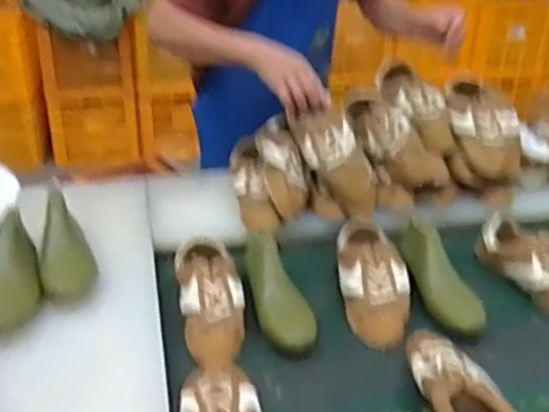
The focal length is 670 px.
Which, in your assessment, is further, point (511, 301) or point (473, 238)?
point (473, 238)

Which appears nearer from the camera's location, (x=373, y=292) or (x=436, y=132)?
(x=373, y=292)

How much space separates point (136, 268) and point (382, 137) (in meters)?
0.525

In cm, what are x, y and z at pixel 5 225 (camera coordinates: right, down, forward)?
(-40.4, 2.9, 99.8)

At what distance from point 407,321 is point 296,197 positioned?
31.3 cm

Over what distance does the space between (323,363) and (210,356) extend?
0.162 metres

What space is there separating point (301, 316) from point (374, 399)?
155 millimetres

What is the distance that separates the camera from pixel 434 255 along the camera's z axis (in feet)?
3.574

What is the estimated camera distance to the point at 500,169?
127.0cm

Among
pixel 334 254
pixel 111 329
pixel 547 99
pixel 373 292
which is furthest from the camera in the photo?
pixel 547 99

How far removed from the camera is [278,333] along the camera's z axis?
3.125 ft

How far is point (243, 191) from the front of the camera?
1.239 m

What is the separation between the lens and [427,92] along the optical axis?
1.292 meters

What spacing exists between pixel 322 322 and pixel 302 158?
0.343 metres

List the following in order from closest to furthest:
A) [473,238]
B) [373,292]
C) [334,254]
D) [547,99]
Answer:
[373,292] < [334,254] < [473,238] < [547,99]

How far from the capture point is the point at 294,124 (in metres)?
1.289

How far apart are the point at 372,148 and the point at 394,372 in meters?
0.494

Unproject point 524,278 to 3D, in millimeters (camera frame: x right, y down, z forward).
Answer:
(403, 117, 1093)

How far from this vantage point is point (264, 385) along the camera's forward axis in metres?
0.905

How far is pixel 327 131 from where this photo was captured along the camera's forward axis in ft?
3.994

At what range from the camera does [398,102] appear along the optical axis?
4.289 ft

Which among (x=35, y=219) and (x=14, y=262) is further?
(x=35, y=219)

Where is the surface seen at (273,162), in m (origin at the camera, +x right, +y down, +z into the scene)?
(-0.002, -0.080, 1.241)
